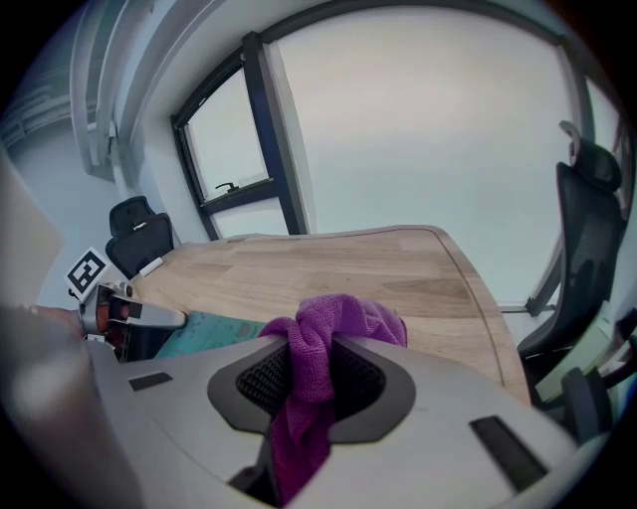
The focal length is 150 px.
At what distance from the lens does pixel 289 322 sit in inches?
3.61

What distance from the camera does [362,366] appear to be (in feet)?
0.210

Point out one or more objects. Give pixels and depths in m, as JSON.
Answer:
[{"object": "book", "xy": [214, 333], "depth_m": 0.146}, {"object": "cloth", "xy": [318, 353], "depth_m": 0.080}]

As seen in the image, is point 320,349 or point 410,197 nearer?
point 320,349

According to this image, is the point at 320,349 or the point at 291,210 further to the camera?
the point at 291,210

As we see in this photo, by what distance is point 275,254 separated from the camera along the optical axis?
37.0 cm

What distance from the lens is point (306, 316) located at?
9.2 cm

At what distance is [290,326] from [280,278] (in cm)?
19.1

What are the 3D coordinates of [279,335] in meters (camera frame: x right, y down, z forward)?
(-0.024, 0.048, 0.090)

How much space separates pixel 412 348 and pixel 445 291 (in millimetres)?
98

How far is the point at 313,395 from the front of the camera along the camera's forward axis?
2.98 inches

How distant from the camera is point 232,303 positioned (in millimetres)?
237

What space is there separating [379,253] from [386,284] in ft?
0.298

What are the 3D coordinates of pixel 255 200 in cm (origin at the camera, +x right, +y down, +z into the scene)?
(-37.8, -37.4, 84.7)

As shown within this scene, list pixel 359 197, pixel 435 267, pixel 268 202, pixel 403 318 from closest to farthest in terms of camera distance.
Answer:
pixel 403 318
pixel 435 267
pixel 359 197
pixel 268 202

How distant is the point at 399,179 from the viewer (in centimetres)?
55.6

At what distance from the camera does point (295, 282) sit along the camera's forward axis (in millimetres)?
254

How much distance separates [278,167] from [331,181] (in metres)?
0.268
